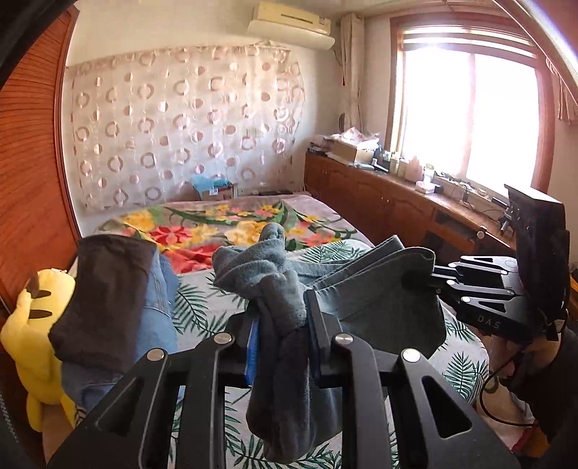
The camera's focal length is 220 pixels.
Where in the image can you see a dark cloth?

(100, 303)

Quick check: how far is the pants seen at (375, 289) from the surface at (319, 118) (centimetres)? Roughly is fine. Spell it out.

two hundred thirty centimetres

